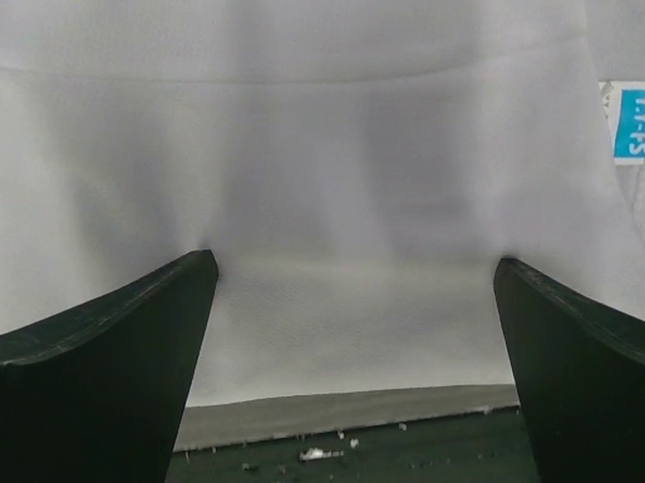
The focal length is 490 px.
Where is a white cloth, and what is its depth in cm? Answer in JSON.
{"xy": [348, 104], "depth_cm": 13.9}
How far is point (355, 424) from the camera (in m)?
0.176
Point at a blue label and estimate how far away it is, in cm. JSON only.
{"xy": [638, 108], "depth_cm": 14.8}
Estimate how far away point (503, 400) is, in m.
0.177
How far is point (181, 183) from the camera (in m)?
0.143
